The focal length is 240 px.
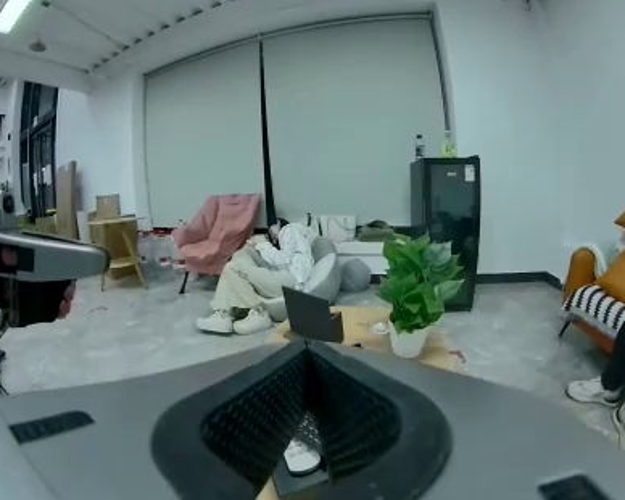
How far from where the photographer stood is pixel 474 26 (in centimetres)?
139.1

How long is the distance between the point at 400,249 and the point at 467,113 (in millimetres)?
1864

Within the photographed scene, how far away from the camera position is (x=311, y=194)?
7.524ft

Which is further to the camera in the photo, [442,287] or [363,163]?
[363,163]

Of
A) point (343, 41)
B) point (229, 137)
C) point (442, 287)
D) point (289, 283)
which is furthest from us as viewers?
point (229, 137)

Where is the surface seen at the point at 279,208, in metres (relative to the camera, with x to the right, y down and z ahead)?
(-0.333, -0.411, 2.409)

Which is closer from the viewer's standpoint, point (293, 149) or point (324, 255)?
point (324, 255)

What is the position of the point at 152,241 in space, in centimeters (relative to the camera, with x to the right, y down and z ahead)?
(-179.1, -6.6, 243.5)

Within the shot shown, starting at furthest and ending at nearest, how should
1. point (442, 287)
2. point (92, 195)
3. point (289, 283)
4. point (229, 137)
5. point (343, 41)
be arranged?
point (92, 195), point (229, 137), point (343, 41), point (289, 283), point (442, 287)

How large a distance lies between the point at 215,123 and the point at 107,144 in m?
1.743

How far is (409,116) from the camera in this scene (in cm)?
191.1

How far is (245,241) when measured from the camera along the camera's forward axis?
2.068 m

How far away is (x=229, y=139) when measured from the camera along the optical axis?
232.7 cm

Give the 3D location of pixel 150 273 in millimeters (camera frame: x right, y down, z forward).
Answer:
(-1846, 303, 2495)

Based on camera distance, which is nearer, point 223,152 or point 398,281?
point 398,281

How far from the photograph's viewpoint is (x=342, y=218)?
2186 mm

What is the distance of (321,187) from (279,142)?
2.039 feet

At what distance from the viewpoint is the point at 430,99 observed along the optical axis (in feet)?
5.998

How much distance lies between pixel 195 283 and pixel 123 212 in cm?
155.6

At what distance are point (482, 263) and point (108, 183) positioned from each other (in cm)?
443.5

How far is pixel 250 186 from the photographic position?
240.3 centimetres

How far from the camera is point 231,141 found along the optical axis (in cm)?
233.0

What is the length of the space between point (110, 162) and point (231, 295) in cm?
278.8
